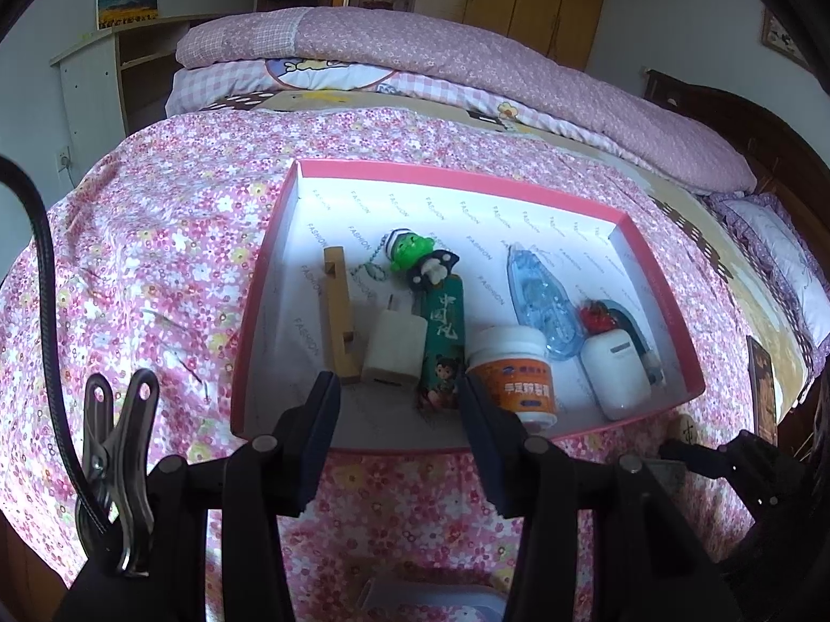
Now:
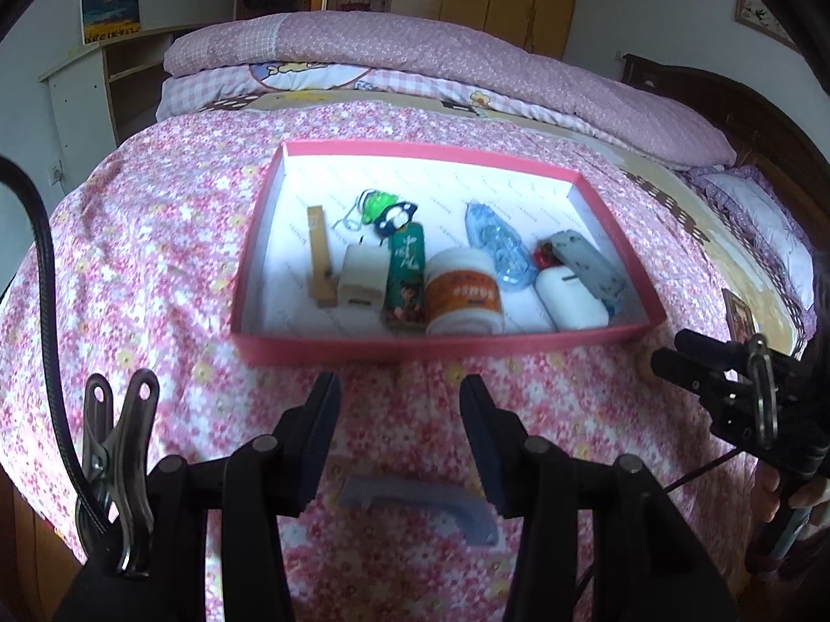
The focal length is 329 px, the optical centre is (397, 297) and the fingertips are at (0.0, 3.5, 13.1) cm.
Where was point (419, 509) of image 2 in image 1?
[441, 606]
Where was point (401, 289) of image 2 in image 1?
[436, 366]
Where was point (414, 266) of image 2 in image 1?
[452, 336]
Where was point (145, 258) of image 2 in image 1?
[130, 301]
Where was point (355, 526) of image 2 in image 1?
[373, 621]
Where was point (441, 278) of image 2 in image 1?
[490, 366]
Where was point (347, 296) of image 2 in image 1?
[373, 376]
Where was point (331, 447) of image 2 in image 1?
[350, 547]
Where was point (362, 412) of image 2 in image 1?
[385, 509]
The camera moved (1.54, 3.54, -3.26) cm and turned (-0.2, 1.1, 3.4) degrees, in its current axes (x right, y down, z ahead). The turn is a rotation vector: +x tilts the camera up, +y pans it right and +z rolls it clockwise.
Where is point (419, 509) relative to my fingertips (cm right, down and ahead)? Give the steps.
Match in image 1: (441, 606)
Lens distortion: too large to triangulate
Depth by eye: about 12.9 cm
Right of the camera: about 1.0 cm
Down from the camera: about 9.8 cm
From the fingertips = (right, down, depth) - fingertips = (1.0, 9.8, 12.9) - (0.0, 3.5, 13.1) = (1.0, 6.3, -0.2) cm
Is that point where the fingertips would close? no
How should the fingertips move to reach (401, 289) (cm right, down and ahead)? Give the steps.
Match in image 1: (436, 366)
Lens distortion: small
Without the rotation = (436, 366) rotated by (0.2, -1.1, -3.4) degrees = (434, 362)
Shift in y = 362 - 289 = 73 px
Pixels from centre = 362 - 297 = 65 px
Depth = (focal length * move down - pixels from centre * move ahead) / shift = (329 * 3.54 - 65 * (-3.26)) / 73 = (1164.66 - (-211.9)) / 73 = 1376.56 / 73 = 18.9 cm
Right of the camera = (x - centre x) * depth / focal length = (401 - 397) * 18.9 / 329 = 0.2 cm
Down from the camera = (y - centre y) * depth / focal length = (289 - 297) * 18.9 / 329 = -0.5 cm
From the fingertips = (right, down, depth) - fingertips = (0.2, -0.5, 18.9) - (0.0, 3.5, 13.1) = (0.2, -4.0, 5.8) cm
Is that point where the fingertips would close? no
